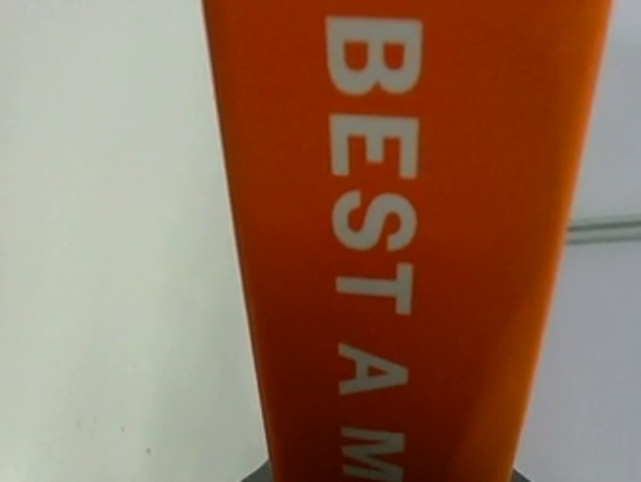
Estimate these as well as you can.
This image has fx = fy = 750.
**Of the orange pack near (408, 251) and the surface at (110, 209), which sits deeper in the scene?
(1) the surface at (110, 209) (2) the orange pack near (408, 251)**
(1) the surface at (110, 209)

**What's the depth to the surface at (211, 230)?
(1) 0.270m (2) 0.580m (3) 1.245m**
(2) 0.580m

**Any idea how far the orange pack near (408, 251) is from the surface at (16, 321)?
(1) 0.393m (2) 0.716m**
(1) 0.393m

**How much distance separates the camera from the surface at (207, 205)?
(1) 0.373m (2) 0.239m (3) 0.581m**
(3) 0.581m

